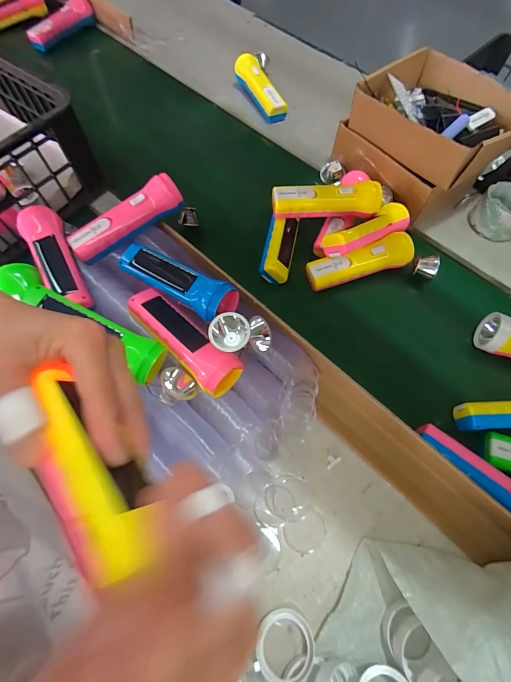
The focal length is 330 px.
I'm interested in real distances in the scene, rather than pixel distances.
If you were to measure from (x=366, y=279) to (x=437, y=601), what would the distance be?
40.4cm

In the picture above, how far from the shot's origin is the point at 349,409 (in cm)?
40.1

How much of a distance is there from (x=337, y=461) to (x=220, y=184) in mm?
523

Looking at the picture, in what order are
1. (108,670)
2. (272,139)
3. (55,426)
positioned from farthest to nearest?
(272,139), (55,426), (108,670)

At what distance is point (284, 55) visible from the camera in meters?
0.75

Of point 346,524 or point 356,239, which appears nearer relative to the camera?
point 346,524

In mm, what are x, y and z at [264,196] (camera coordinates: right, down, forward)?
(18, -271, 616)

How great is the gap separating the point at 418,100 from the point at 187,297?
51.0cm

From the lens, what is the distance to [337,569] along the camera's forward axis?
347 millimetres

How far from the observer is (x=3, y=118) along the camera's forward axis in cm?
63.8

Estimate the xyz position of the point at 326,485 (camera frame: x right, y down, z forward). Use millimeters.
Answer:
(82, 165, 376)

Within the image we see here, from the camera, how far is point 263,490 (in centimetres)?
37.3

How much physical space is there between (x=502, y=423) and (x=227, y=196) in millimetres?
555

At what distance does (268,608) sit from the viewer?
0.33 m

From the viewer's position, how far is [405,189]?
0.52 m

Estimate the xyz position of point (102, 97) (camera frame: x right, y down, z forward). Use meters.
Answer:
(-0.359, -0.572, 0.775)

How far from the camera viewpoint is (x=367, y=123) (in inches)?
19.93

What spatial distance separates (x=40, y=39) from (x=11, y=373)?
0.96 meters

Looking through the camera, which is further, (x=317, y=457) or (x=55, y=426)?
(x=317, y=457)

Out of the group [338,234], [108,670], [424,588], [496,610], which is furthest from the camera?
[338,234]

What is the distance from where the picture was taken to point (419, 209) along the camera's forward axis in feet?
1.71

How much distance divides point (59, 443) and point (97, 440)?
0.02 m

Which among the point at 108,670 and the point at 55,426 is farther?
the point at 55,426
